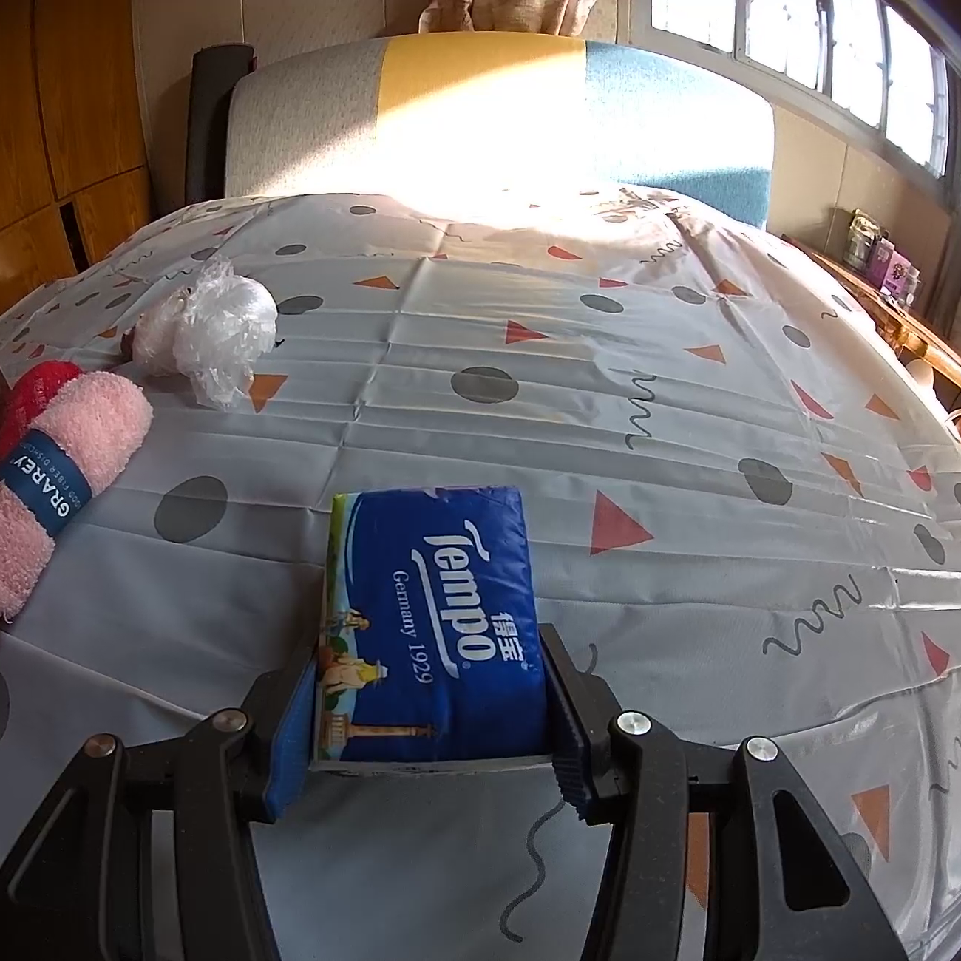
A gripper closing on the blue tissue packet seen at (430,665) needs an opening of about 5.0 centimetres.
In this image, the depth of the blue tissue packet seen at (430,665) is roughly 9.5 centimetres.
